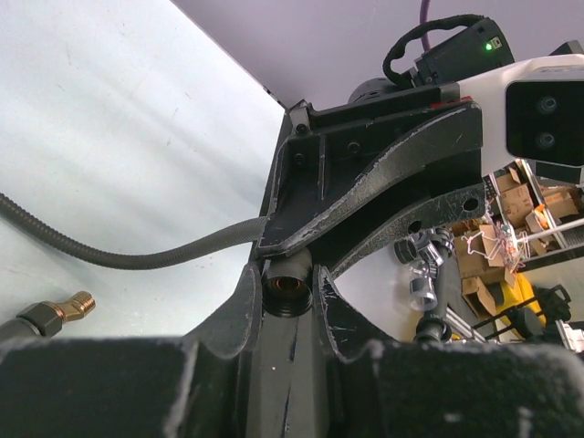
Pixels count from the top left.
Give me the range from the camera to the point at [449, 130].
16.5cm
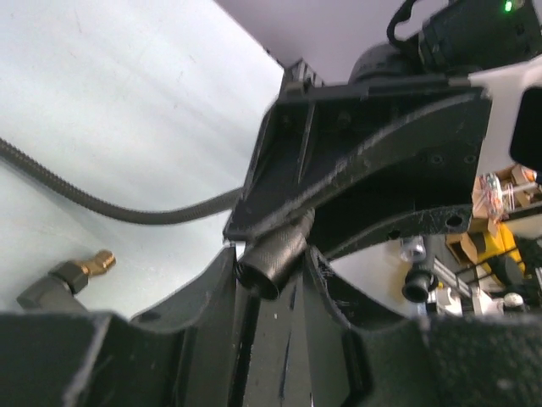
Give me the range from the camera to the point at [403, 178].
17.3cm
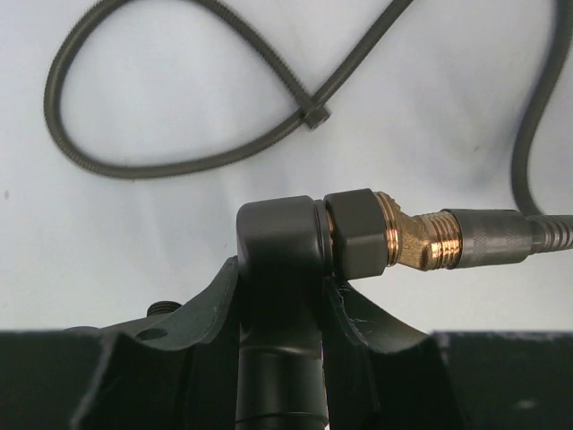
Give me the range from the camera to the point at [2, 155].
36.0cm
